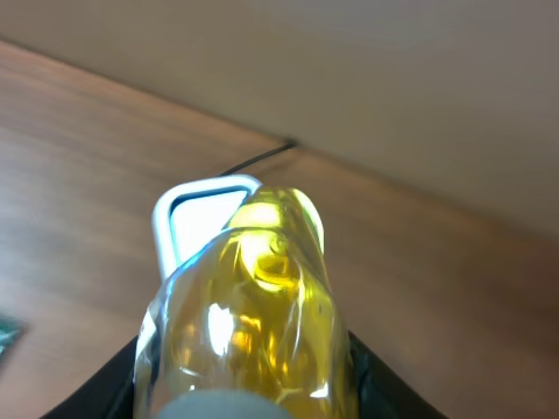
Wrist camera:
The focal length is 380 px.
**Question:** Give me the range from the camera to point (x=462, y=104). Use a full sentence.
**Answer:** Point (x=462, y=104) appears at a camera distance of 33 cm.

